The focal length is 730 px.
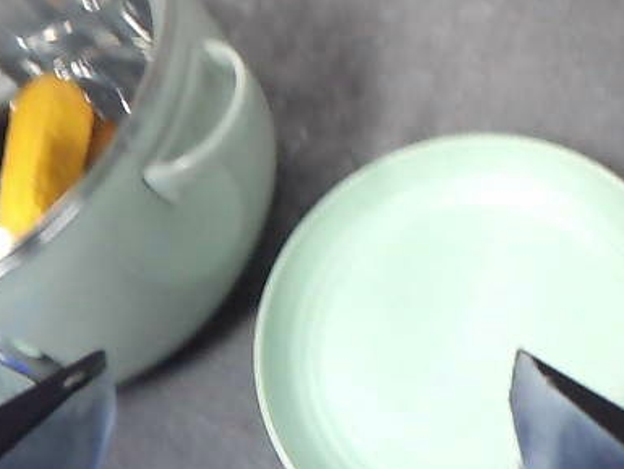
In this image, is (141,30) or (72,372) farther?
(141,30)

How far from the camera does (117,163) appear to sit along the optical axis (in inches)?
12.07

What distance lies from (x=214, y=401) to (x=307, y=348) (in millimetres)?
61

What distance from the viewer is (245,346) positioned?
0.403 m

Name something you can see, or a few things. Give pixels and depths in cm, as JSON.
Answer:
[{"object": "plate", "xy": [478, 346], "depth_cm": 34.9}, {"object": "corn", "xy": [49, 151], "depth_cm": 39.4}]

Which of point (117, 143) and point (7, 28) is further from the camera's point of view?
point (7, 28)

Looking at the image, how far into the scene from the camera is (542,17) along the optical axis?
43.0 cm

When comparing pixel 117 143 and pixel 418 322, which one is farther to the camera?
pixel 418 322

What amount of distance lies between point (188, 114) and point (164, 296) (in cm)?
9.1

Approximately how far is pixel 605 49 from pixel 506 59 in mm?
53

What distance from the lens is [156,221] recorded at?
33.2cm

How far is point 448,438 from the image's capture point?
0.336m

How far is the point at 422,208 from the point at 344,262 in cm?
5.1

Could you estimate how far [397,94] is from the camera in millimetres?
444

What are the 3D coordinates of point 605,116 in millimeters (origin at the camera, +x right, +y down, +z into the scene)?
(154, -62, 385)

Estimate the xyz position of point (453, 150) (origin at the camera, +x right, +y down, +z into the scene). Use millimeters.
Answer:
(74, -44, 381)

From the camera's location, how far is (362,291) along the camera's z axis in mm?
384

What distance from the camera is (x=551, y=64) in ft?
1.351
